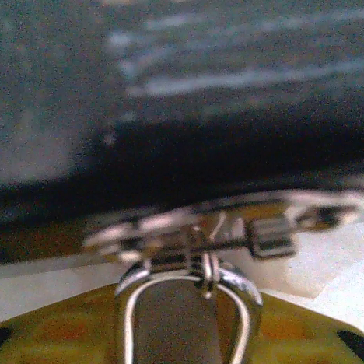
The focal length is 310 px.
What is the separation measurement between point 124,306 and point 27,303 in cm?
3.9

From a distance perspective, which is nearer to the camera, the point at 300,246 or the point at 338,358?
the point at 338,358

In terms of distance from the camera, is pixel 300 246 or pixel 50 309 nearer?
pixel 50 309

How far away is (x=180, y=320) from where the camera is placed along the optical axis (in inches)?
3.68

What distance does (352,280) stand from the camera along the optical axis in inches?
3.92

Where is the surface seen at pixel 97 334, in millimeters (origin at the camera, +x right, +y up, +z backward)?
(-18, -32, -62)

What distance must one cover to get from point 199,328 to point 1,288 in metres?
0.06

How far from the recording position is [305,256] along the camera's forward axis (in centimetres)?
10.1

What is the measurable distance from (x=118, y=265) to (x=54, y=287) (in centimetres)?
2.1

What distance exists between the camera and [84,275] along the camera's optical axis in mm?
97

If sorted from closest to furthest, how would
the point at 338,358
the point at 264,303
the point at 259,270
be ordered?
1. the point at 338,358
2. the point at 264,303
3. the point at 259,270

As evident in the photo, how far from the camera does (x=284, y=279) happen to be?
99mm

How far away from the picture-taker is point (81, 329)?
0.07 metres

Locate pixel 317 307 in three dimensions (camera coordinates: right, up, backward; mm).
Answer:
(43, -40, -97)

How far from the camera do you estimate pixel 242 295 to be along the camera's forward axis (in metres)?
0.08

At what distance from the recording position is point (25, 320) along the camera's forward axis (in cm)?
6.6

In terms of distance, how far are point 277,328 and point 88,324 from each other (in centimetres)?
4.5
